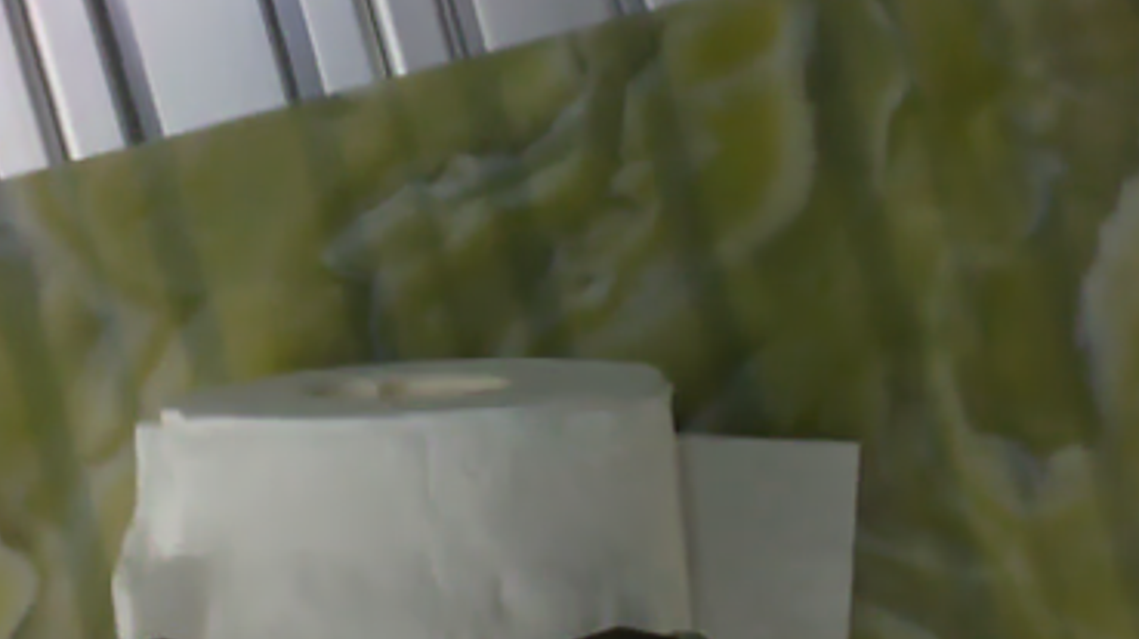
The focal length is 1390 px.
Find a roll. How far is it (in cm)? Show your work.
Pixel: (412, 517)
Endpoints: (124, 549), (681, 512)
Size in pixels = √((681 − 124)² + (549 − 512)²) = 558 px
Real size ≈ 10.2 cm
Distance from the camera = focal length × real size / size in pixels = 1390 × 10.2 / 558 = 25.4 cm
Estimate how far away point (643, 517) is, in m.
0.248
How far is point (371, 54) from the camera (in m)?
0.328
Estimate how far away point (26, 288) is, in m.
0.325
